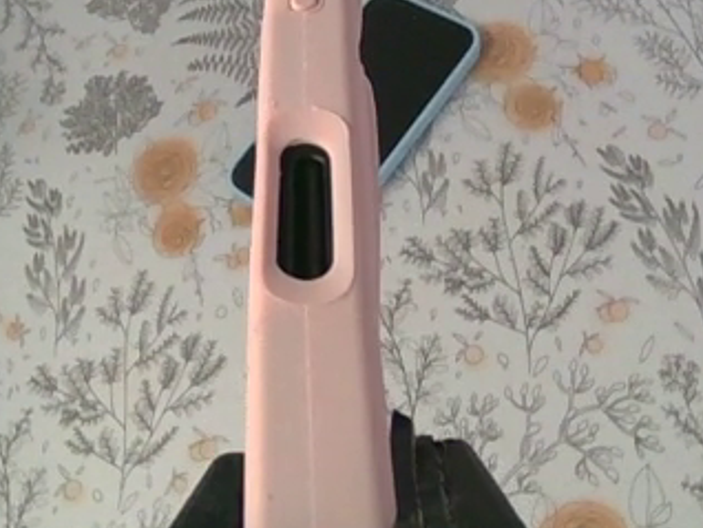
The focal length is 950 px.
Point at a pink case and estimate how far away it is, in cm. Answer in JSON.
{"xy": [317, 458], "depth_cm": 7.5}
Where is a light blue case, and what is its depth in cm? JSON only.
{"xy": [467, 65], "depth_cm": 51.8}
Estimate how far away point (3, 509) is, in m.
0.461
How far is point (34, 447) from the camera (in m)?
0.473
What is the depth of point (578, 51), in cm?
51.4
